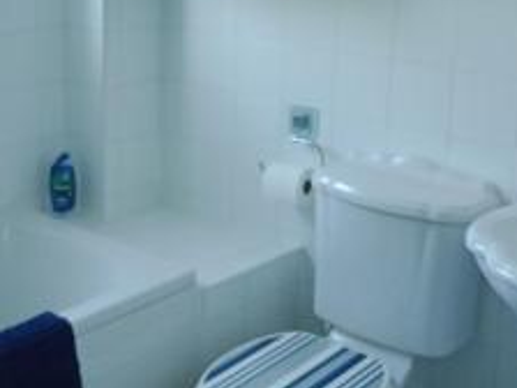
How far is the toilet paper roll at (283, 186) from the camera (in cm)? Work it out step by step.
Edges: (260, 181), (312, 181)
Actual size ≈ 13.2 cm
Size in pixels = 312 - 260 = 52 px
Focal length ≈ 970 px
Depth = focal length * actual size / size in pixels = 970 * 13.2 / 52 = 246.2 cm
